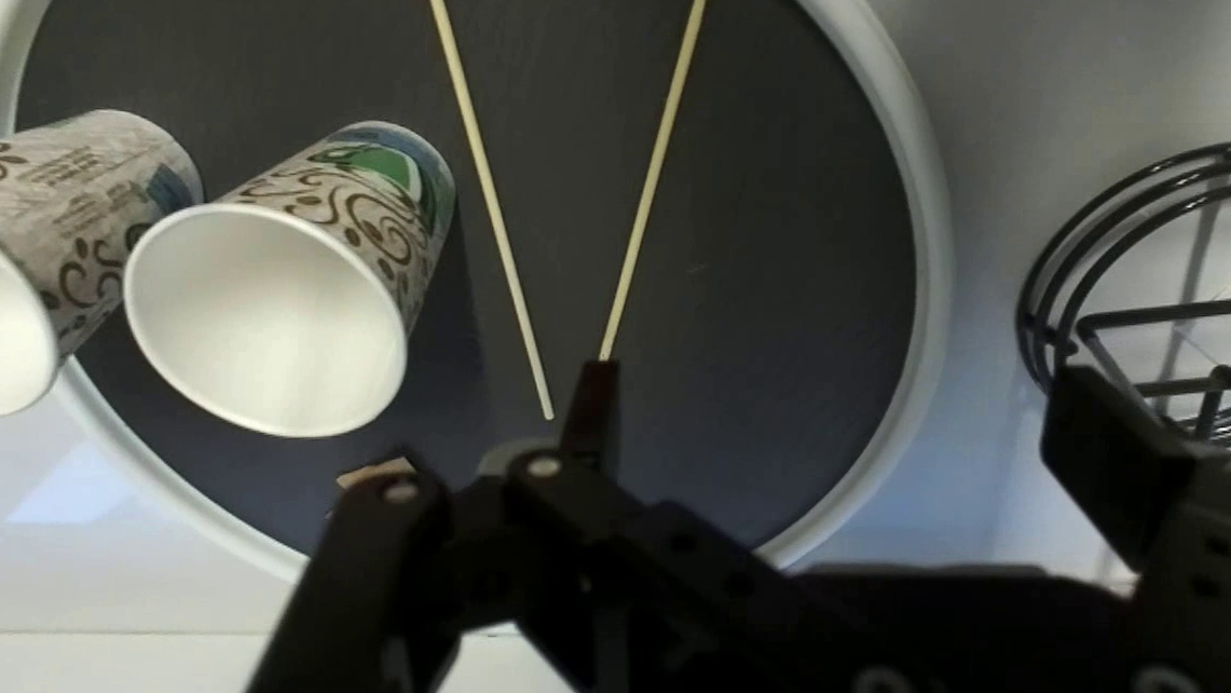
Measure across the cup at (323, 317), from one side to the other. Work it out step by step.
Physical size ≈ 8.9 cm
Edge pixels: (254, 178), (373, 416)
Size in the image = √((373 − 254)² + (416 − 178)²) = 266 px
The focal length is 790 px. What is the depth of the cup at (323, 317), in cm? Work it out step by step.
Distance = focal length × physical size / size in the image = 790 × 8.9 / 266 = 26.4 cm
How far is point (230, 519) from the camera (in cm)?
46.9
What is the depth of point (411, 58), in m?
0.324
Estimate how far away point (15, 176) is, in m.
0.272
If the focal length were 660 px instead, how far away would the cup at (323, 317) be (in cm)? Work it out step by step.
Distance = focal length × physical size / size in the image = 660 × 8.9 / 266 = 22.1 cm
